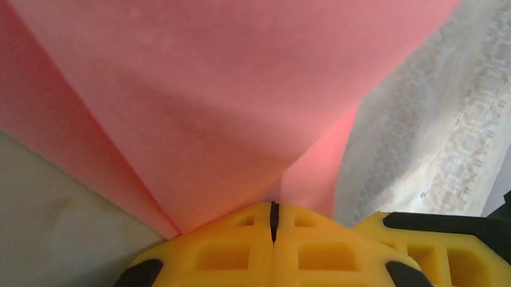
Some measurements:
### you're the gripper. is the pink paper at (220, 13) less than 10 centimetres from your fingertips?
yes

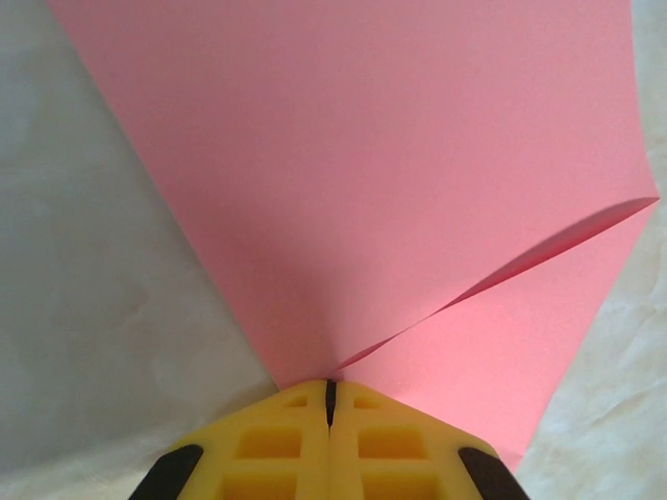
### you're the gripper. is the paper at (367, 164) less than 10 centimetres from your fingertips?
yes

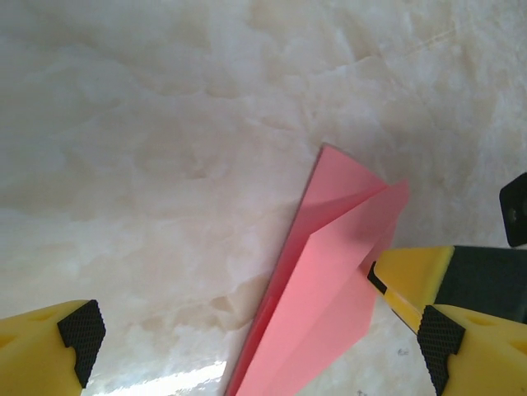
### you're the gripper. is the paper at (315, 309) less than 30 centimetres from your fingertips?
yes

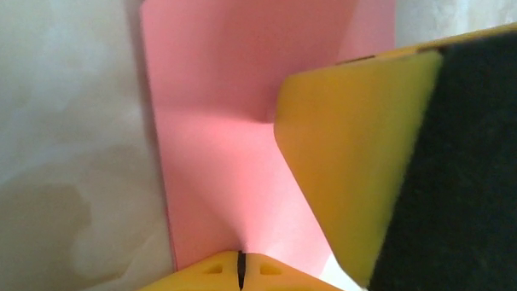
### you're the gripper. is the pink paper at (241, 14) less than 10 centimetres from your fingertips?
yes

